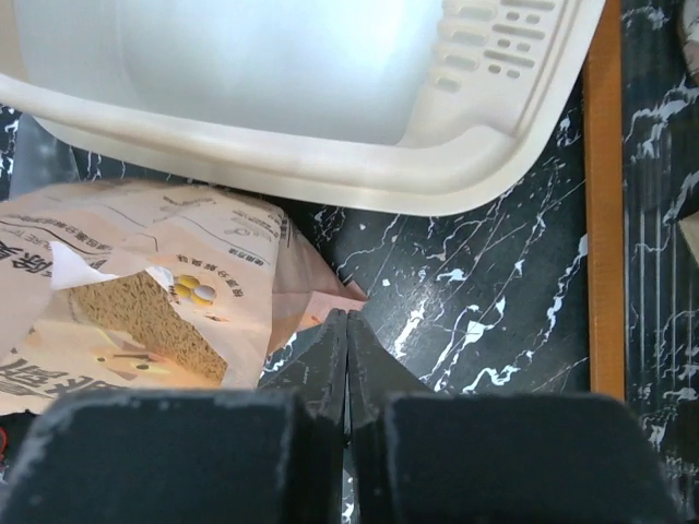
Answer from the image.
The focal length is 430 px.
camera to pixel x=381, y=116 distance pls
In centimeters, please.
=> 31.9 centimeters
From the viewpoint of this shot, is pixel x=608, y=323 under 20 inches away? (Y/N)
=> Y
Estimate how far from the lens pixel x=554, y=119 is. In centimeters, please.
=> 22.2 centimeters
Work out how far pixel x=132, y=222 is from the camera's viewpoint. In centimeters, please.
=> 21.0 centimeters
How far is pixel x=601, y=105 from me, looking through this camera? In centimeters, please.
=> 27.1 centimeters
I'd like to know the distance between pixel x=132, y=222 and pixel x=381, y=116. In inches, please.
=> 7.6 inches
